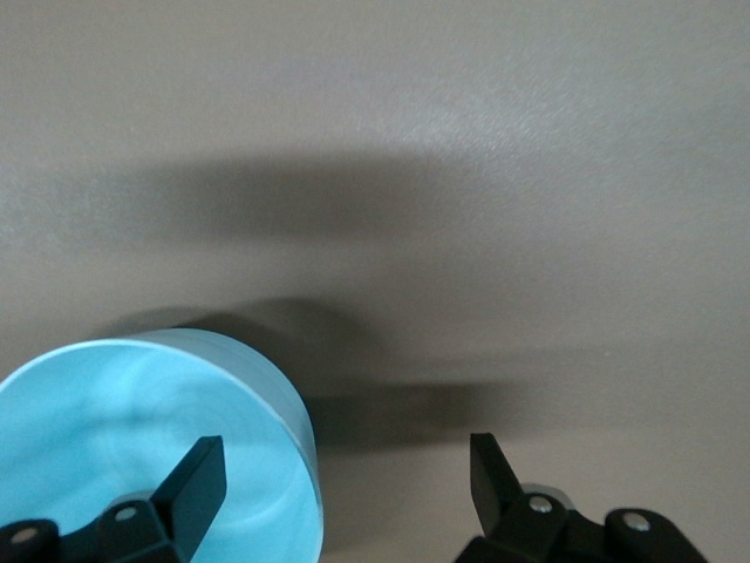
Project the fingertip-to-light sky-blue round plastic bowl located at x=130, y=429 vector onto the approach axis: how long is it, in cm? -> 2.7 centimeters
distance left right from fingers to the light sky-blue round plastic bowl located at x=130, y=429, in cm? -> left by 9.4 centimeters
